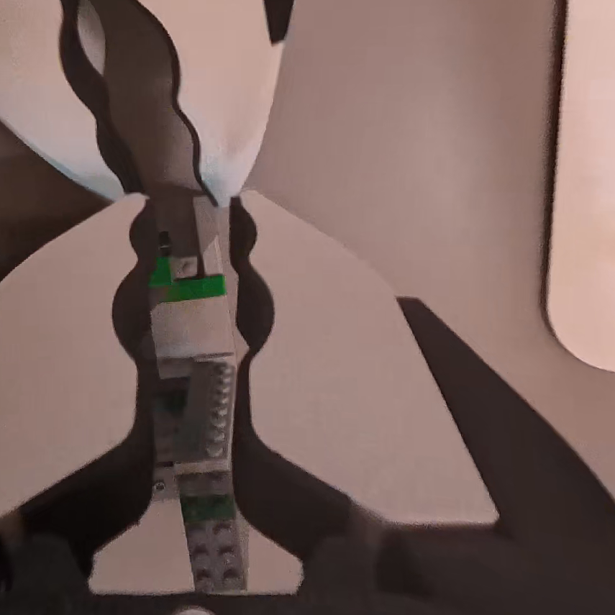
Q: How far does the camera sit from the spot at pixel (283, 562)? A rough figure will do. Say it as you would aloud.
A: twenty-eight centimetres
Q: Which of these is closer to the viewer: the spot at pixel (287, 357) or the build at (198, 407)?
A: the spot at pixel (287, 357)
Q: Say how far the build at (198, 407) is from the spot at pixel (287, 357). A rough figure will do. Say it as you would aloud.
A: thirteen centimetres
Q: Can you estimate how far the spot at pixel (35, 369) is from the spot at pixel (89, 34)? A rough figure will do. Say it as you would aloud.
A: sixteen centimetres
Q: need distance the spot at pixel (283, 562) to the spot at pixel (51, 69)
A rough figure will do. Say it as you would aloud.
A: twenty-three centimetres
Q: Using depth, how far is the spot at pixel (14, 98) from the spot at pixel (520, 13)? A rough figure will do. Say it as you would aloud.
A: eighteen centimetres
Q: Please tell me the depth of the spot at pixel (14, 98) as seen from the camera. A rough figure will do. Say it as you would aloud.
A: twelve centimetres
